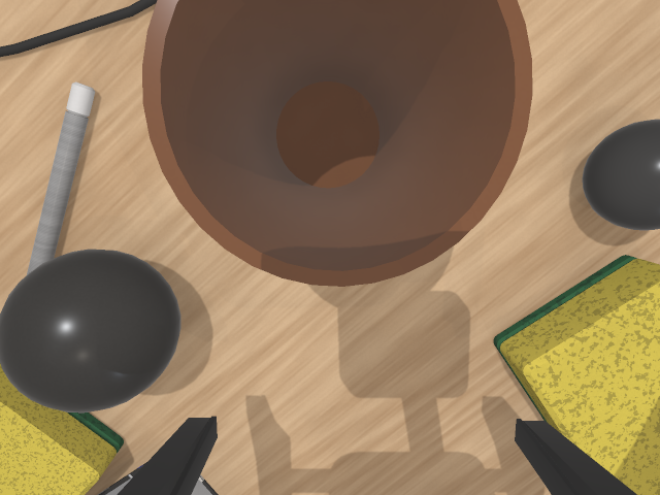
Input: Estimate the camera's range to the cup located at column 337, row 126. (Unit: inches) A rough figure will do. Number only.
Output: 6
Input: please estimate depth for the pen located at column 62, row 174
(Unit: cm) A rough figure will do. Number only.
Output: 16
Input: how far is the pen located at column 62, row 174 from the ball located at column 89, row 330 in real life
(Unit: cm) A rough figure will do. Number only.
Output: 7
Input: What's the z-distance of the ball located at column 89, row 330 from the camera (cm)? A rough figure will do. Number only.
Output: 12
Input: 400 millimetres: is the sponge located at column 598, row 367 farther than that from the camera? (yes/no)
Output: No
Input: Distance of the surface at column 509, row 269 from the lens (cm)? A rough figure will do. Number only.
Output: 18
